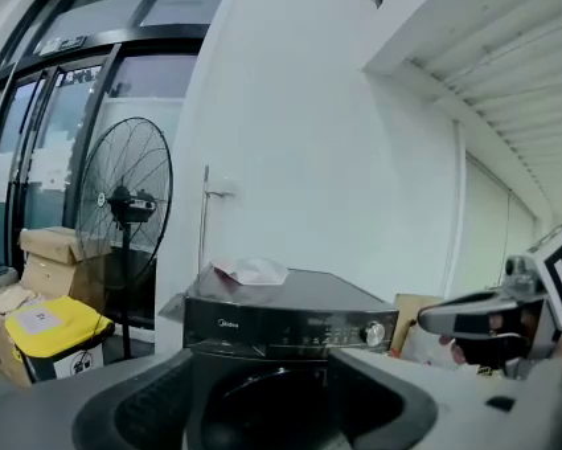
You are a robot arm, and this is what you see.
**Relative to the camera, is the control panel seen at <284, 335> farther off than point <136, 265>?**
No

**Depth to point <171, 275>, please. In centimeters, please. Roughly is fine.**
About 104 cm from the camera.

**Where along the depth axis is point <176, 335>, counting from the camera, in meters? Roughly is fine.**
About 1.02 m.

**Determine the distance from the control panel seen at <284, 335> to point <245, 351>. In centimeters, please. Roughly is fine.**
I'd say 10 cm.

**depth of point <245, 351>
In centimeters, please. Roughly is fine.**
That's 40 cm.

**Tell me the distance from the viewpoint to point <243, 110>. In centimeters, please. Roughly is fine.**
Close to 119 cm.

